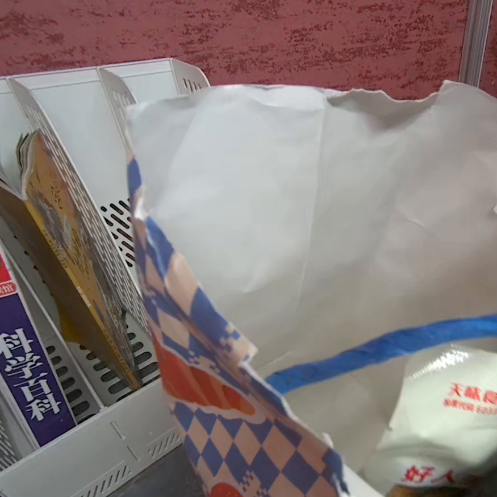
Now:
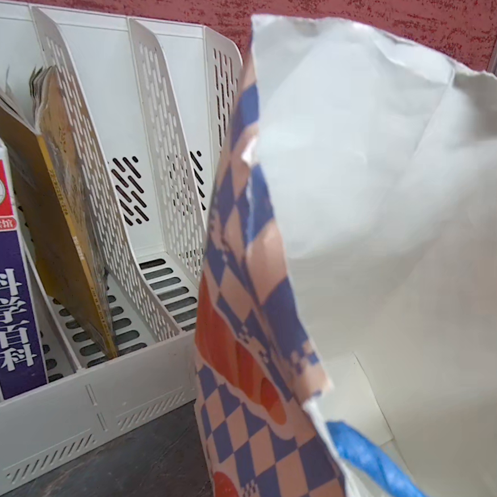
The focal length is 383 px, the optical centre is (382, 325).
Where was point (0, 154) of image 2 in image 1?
out of view
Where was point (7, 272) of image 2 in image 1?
[17, 332]
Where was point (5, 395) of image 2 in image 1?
[40, 443]
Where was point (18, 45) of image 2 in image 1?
[5, 117]
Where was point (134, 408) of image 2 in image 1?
[161, 436]
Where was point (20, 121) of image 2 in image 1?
[9, 191]
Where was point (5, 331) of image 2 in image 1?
[28, 386]
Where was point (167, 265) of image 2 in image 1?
hidden
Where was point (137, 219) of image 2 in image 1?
hidden
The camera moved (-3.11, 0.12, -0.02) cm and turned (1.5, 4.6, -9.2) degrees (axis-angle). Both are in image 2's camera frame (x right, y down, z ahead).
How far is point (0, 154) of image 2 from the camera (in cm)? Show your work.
Match in image 1: out of view, so can't triangulate
Depth by eye ~ 21.4 cm
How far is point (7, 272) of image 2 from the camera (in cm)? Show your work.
Match in image 1: (17, 332)
Lens distortion: small
Corrected for the turn = (17, 332) rotated by (-1.5, -4.6, 9.2) degrees = (-43, 277)
Disparity in x = -43 - 7 = -50 px
Pixels from centre = -43 - 382 = -425 px
Depth = (focal length * move right - pixels from centre * move ahead) / disparity = (383 * (-3.11) - (-425) * (-0.02)) / (-50) = (-1191.13 - 8.5) / (-50) = -1199.63 / (-50) = 24.0 cm
